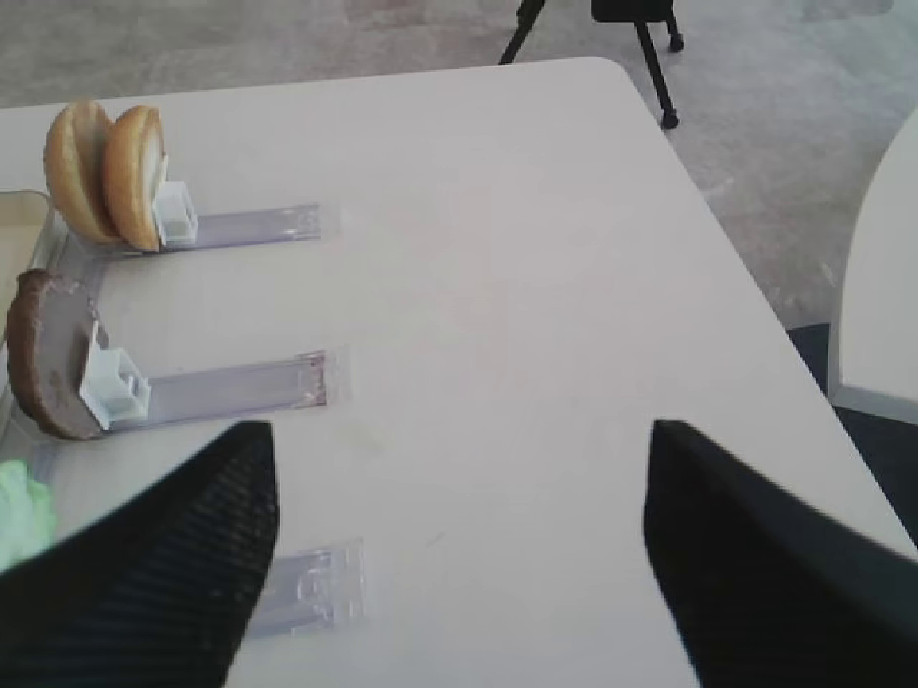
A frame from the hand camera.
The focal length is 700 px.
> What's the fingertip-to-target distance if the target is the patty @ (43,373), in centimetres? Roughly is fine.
29
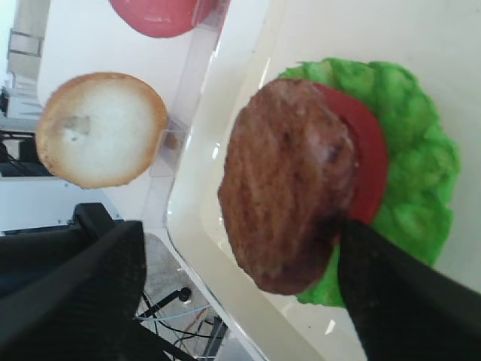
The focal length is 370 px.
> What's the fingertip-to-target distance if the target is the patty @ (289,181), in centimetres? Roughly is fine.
3
